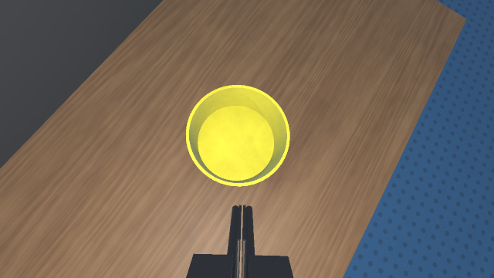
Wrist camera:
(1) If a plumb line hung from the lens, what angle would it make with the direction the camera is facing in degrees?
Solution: 13
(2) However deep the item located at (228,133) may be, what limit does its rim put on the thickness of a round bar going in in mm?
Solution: 145
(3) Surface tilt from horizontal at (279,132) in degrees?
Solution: 85
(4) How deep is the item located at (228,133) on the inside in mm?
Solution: 65
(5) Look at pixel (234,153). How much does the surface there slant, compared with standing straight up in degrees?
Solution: 90
